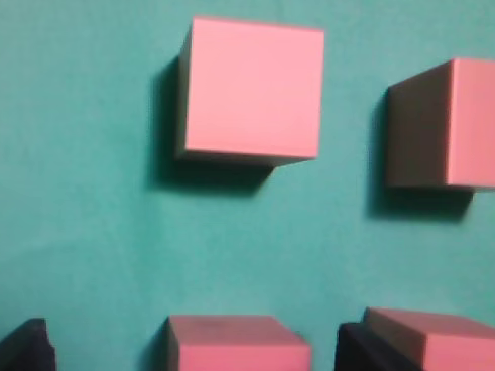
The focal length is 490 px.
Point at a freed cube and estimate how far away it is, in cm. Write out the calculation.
Pixel: (451, 114)
Opposite edges: (452, 60), (452, 186)
Size in the image = 186 − 60 = 126 px
Real size ≈ 3.0 cm
Depth = focal length × real size ÷ size in the image = 490 × 3.0 ÷ 126 = 11.7 cm
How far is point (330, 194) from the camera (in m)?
0.144
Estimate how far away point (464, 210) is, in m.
0.149
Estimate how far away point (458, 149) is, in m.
0.120
